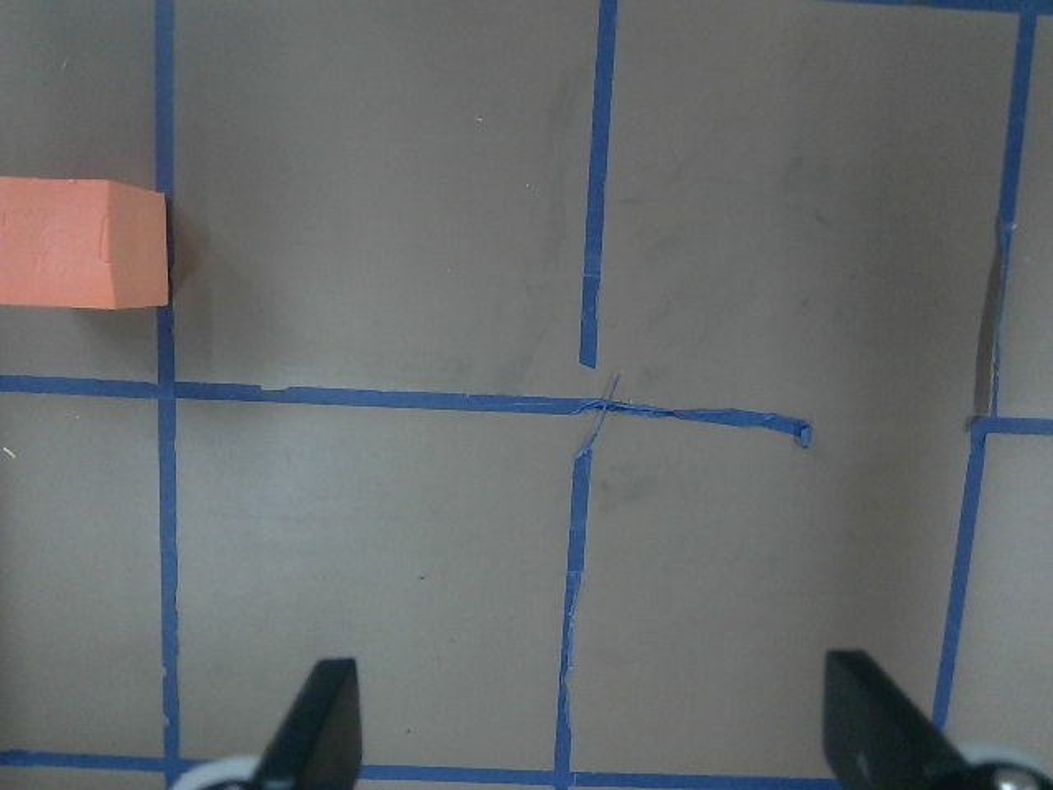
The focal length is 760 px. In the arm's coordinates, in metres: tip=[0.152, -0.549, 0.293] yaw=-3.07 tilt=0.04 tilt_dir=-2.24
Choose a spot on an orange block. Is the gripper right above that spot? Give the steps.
Orange block: pixel (83, 242)
Spot straight below the gripper: (541, 458)
Offset right in the image ~ -0.224 m
Offset up in the image ~ 0.123 m
Image right, in the arm's axes = (cos(yaw), sin(yaw)) = (cos(-3.07), sin(-3.07)) = (-0.997, -0.072)
Image up, in the arm's axes = (-sin(yaw), cos(yaw)) = (0.072, -0.997)
Move = offset right * image right + offset up * image up = -0.224 * (-0.997, -0.072) + 0.123 * (0.072, -0.997) = (0.232, -0.107) m
New position = tip + move = (0.152, -0.549) + (0.232, -0.107) = (0.384, -0.656) m
Distance to move = sqrt(0.232**2 + (-0.107)**2) = 0.255 m
Lined up (within 0.02 m)? 0.255 >= 0.02, so no
